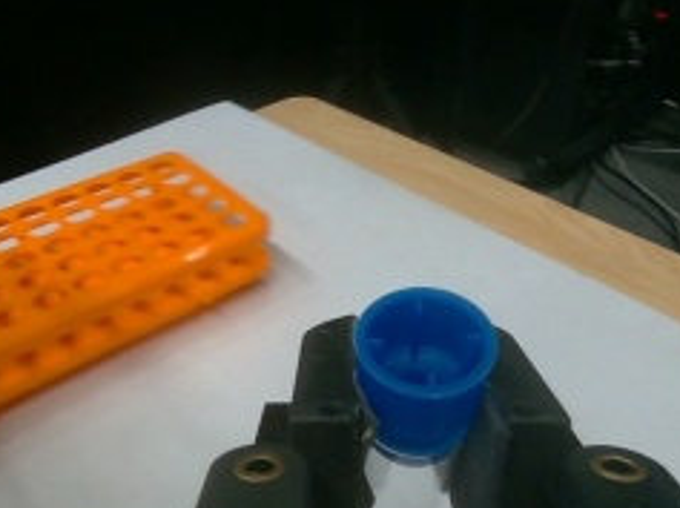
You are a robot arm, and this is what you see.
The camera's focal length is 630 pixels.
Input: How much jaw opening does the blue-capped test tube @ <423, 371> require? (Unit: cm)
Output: 1.7 cm.
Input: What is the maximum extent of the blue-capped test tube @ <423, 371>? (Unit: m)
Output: 0.025 m.
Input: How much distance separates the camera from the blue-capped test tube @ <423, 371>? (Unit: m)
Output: 0.088 m.
